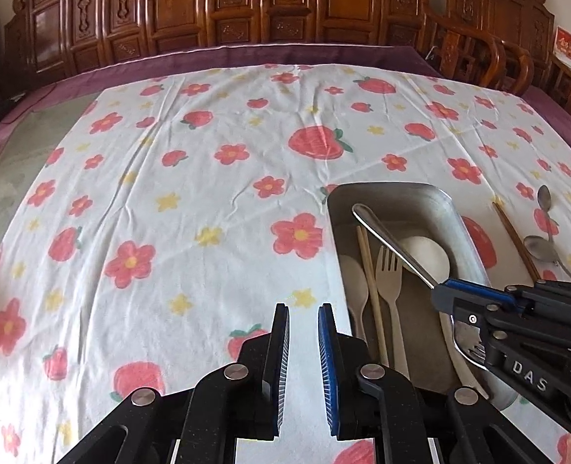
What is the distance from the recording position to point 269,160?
366 mm

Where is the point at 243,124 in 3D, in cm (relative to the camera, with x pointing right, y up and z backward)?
(-6.2, 15.8, -42.3)

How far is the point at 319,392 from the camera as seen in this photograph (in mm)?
201

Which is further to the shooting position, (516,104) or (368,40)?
(368,40)

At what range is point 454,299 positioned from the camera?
0.161 metres

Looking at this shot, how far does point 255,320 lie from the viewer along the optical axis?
239 millimetres

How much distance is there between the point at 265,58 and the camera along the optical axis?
90.1 centimetres

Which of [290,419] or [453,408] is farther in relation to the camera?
[290,419]

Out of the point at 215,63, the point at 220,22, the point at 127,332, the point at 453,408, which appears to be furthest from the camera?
the point at 220,22

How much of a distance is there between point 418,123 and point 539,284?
36.6 centimetres

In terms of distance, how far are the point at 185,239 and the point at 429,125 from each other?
0.407 m

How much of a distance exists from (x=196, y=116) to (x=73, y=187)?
21.8 cm

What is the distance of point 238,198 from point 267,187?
34mm

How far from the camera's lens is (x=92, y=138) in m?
0.426

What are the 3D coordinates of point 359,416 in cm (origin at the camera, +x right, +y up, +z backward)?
(1.8, -4.7, -6.5)

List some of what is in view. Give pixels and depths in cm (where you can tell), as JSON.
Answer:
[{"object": "metal tray", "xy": [447, 203], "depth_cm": 25.4}, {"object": "metal fork", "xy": [383, 232]}]

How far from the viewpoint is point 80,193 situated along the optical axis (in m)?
0.340

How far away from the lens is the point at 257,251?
28.2 centimetres
